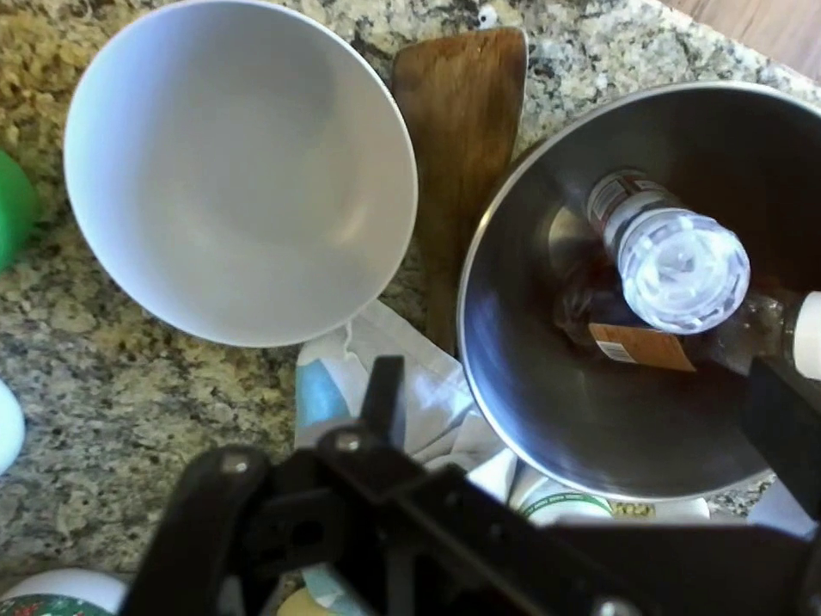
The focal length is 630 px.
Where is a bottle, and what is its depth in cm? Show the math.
Pixel: (677, 253)
Opposite edges: (628, 304), (689, 211)
Apparent span = sqrt((689 - 628)^2 + (304 - 211)^2) = 111 px
Actual span ≈ 4.5 cm
Depth = focal length * actual span / apparent span = 630 * 4.5 / 111 = 25.5 cm
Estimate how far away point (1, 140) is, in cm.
36.4
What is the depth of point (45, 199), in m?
0.376
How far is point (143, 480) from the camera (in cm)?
44.5
